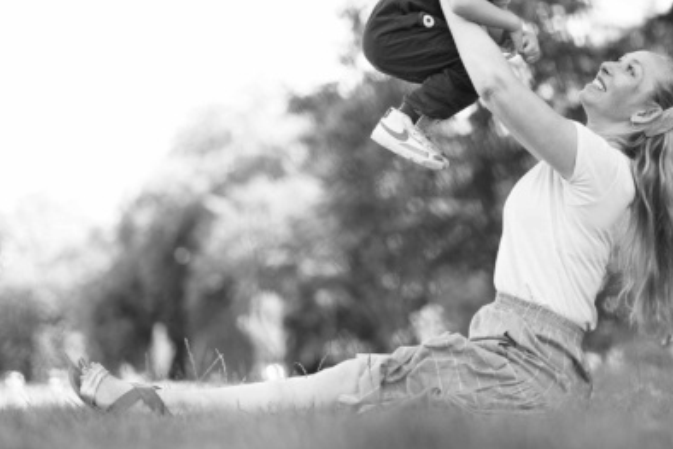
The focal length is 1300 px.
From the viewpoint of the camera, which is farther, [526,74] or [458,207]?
[458,207]

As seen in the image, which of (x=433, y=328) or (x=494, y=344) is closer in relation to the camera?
(x=494, y=344)

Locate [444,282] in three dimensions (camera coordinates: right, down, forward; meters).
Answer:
(2.10, 1.13, 25.12)

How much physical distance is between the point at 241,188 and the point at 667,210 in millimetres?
39159

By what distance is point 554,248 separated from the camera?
4215 millimetres

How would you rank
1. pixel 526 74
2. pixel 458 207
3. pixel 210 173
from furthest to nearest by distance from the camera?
pixel 210 173, pixel 458 207, pixel 526 74

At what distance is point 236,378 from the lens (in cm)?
619

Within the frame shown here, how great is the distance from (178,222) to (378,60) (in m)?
43.5

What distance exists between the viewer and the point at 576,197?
4187mm

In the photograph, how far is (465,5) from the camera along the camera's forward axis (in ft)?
14.4

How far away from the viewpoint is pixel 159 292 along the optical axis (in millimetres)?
49343

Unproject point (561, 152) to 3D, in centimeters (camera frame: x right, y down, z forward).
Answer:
(71, -23, 408)

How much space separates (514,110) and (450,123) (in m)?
19.7

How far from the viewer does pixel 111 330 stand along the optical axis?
1994 inches

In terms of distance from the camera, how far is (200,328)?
1815 inches

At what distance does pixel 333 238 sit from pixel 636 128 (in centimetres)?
2401

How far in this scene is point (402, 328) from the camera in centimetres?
2641

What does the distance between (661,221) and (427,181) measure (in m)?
20.2

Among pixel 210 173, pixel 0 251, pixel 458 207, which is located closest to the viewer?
pixel 458 207

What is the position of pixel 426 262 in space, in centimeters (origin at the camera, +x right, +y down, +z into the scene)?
(173, 72, 2495)

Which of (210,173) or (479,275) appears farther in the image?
(210,173)

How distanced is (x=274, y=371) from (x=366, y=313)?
27.7 m

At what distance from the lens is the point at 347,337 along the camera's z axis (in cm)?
3781
